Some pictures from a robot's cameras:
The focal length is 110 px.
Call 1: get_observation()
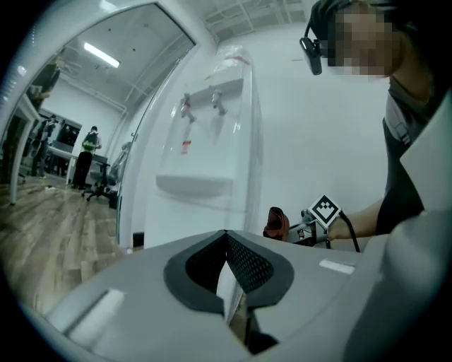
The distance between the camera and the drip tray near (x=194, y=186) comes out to 20.4cm.
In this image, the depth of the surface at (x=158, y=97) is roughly 63.6cm.
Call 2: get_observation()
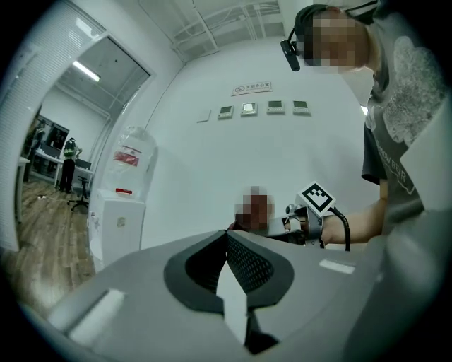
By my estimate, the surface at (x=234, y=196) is 41.3cm from the camera.
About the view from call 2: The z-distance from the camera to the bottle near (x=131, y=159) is 50.0cm.
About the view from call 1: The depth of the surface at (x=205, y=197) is 20.7cm.
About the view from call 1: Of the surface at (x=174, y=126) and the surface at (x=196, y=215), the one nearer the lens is the surface at (x=196, y=215).
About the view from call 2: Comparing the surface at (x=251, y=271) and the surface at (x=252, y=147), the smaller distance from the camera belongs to the surface at (x=251, y=271).
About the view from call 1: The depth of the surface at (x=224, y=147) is 24.7cm.
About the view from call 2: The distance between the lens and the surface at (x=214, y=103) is 59.1cm.
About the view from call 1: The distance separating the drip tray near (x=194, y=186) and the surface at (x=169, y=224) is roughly 12.6cm.
